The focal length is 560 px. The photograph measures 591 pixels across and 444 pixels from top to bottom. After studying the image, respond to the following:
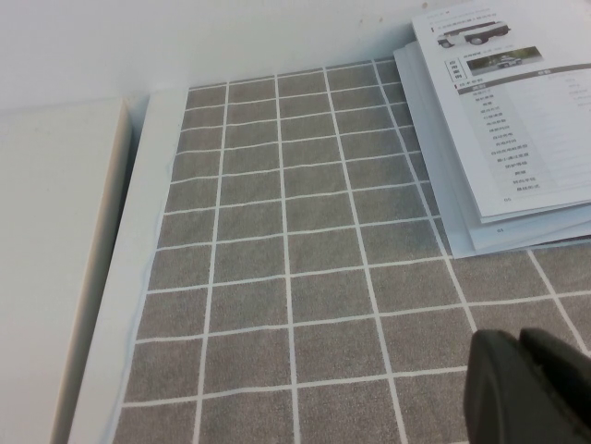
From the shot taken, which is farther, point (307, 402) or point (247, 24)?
point (247, 24)

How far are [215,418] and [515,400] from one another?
246 mm

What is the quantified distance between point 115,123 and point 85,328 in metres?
0.26

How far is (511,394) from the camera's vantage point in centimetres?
8.4

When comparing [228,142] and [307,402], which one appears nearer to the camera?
[307,402]

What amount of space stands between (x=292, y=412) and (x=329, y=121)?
29.1 centimetres

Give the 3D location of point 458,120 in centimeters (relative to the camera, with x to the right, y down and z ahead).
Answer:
(12.6, -8.2, 42.4)

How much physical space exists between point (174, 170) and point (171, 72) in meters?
0.14

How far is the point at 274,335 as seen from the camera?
0.34m

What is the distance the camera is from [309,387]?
310mm

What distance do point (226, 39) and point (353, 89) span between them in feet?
0.45

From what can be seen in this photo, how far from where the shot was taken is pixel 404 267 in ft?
1.20

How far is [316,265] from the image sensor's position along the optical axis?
14.92 inches

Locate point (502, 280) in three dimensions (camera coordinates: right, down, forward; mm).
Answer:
(130, 32, 346)

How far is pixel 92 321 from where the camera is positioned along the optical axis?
0.39m

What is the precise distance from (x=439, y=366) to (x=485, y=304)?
5.3cm

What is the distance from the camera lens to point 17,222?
1.526 ft

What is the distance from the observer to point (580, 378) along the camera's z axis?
0.291 ft

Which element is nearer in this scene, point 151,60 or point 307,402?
point 307,402

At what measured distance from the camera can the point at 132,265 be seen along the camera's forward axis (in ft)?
1.33

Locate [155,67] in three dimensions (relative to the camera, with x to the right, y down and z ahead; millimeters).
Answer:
(-140, -165, 574)
